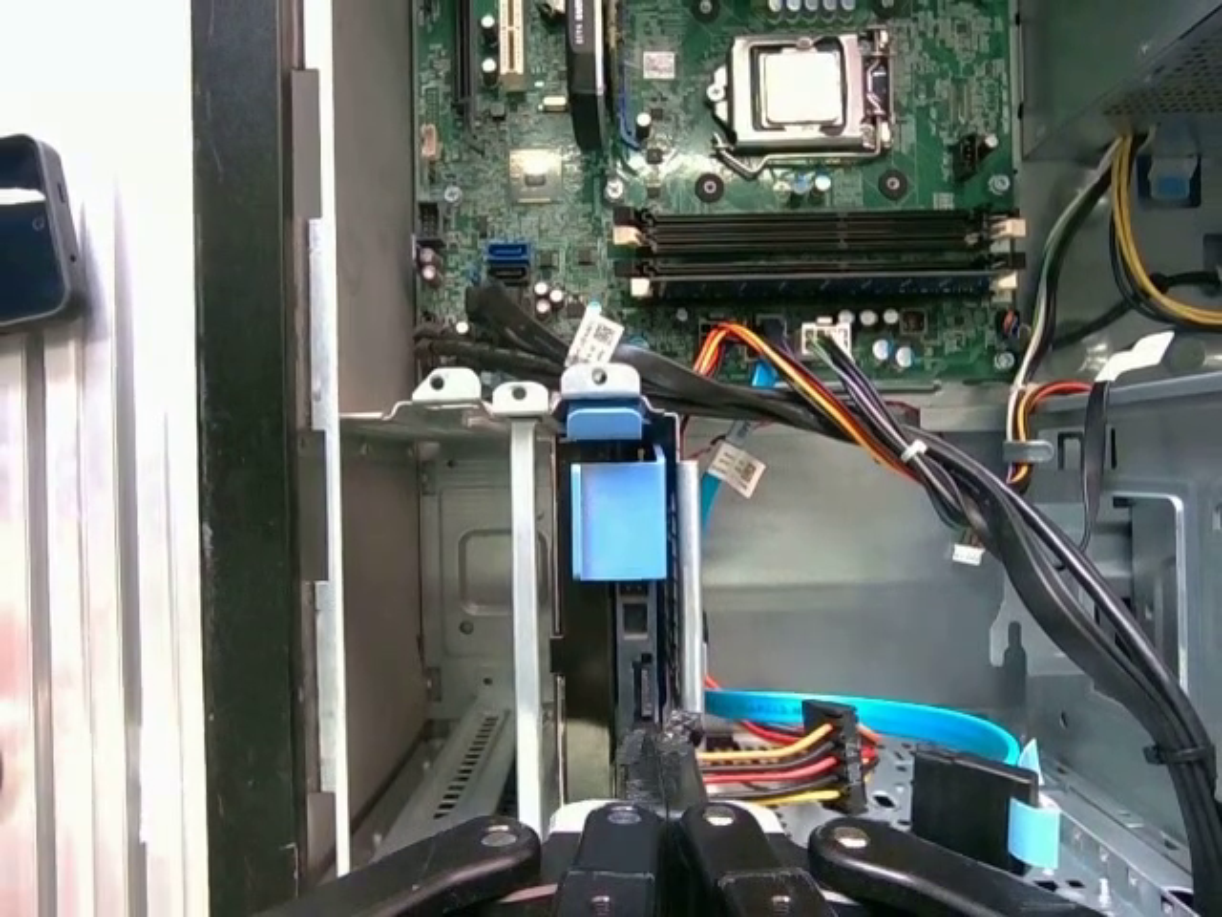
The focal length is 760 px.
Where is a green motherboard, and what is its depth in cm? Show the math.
Location: (506, 176)
Endpoints: (419, 191), (1014, 191)
Span in the image = 1014 − 419 = 595 px
Real span ≈ 24.5 cm
Distance = focal length × real span ÷ span in the image = 760 × 24.5 ÷ 595 = 31.3 cm
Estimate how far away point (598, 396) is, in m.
0.169
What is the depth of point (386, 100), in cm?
28.2
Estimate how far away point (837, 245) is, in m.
0.302
